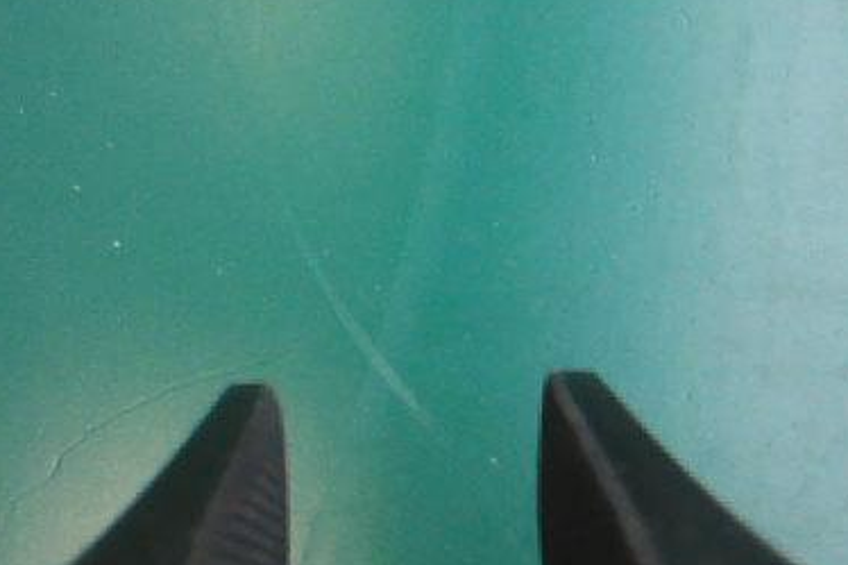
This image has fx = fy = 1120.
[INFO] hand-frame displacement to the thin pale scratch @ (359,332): 0.4 inches left, 2.2 inches down, 5.0 inches forward
